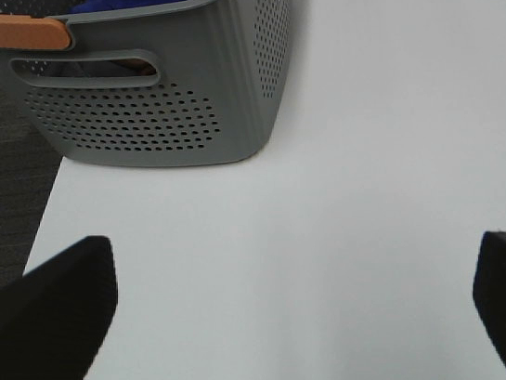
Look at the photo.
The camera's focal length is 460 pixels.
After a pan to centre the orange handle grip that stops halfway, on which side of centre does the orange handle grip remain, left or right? left
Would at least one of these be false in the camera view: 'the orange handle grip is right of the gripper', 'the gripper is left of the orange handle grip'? yes
